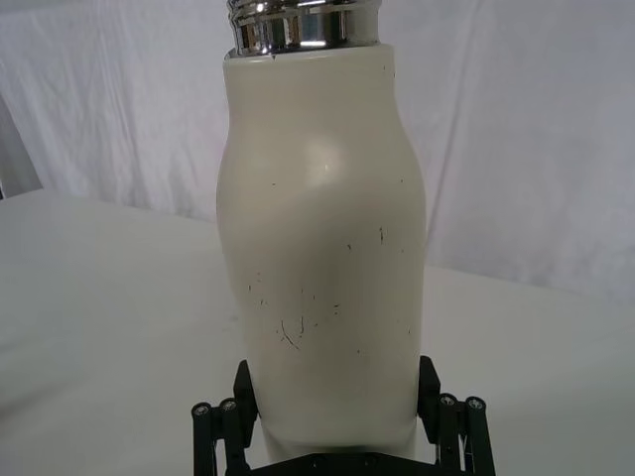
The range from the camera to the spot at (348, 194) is 4 inches.
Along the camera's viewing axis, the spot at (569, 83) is 14 inches out.
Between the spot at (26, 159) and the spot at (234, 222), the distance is 38 inches.
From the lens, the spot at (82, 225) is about 22 inches away.
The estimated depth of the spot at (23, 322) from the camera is 14 inches.
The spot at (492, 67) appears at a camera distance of 15 inches.
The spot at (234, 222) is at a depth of 4 inches.
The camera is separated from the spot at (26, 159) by 33 inches.
